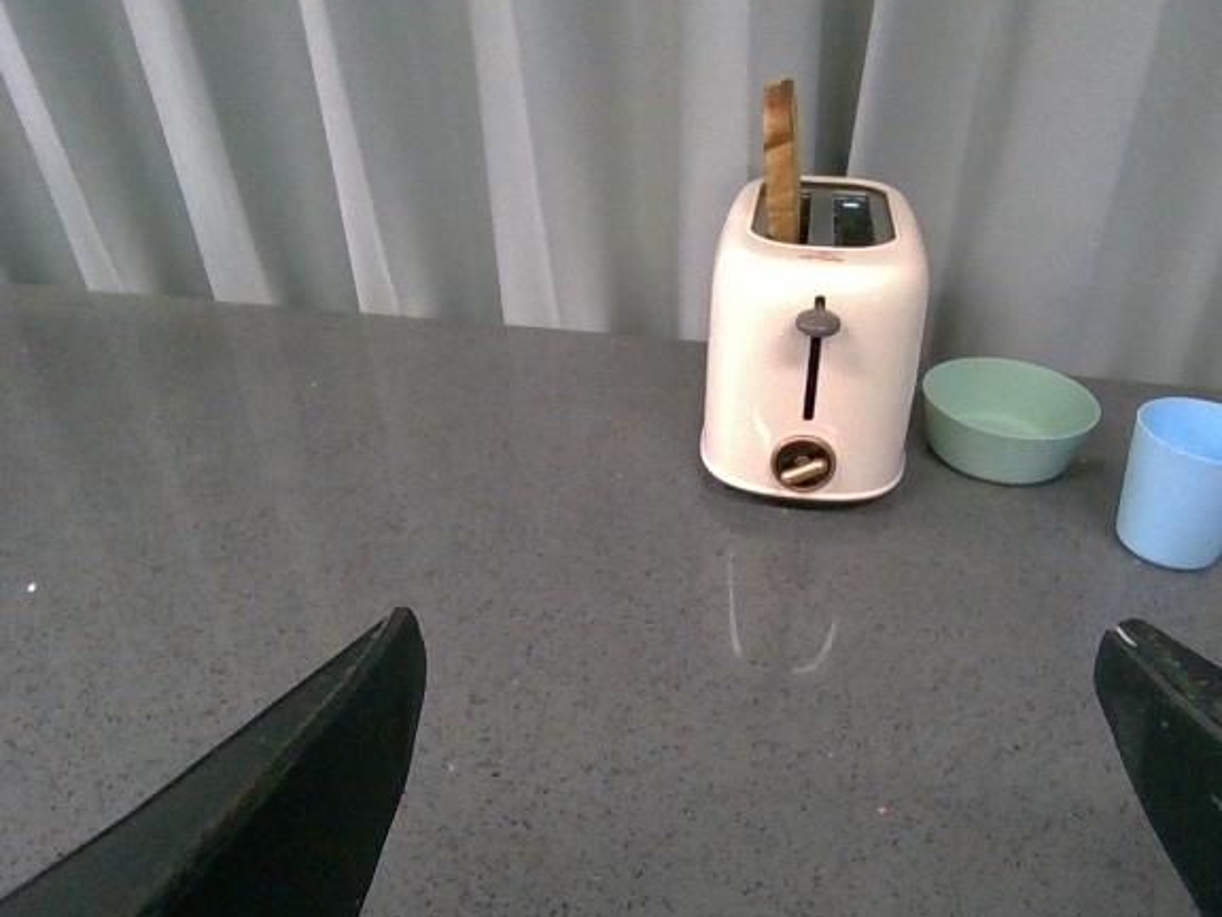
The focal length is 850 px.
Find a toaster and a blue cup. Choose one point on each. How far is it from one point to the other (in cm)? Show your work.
Toaster: at (815, 340), depth ≈ 47.0 cm
Blue cup: at (1195, 478), depth ≈ 46.5 cm
Offset across the image ≈ 22.4 cm
Depth offset = 47.0 − 46.5 = 0.5 cm
Total distance = √(offset across the image² + depth offset²) = √(22.4² + 0.5²) = 22.4 cm
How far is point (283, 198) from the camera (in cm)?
79.3
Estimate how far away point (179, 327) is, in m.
0.806
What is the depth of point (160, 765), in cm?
37.6
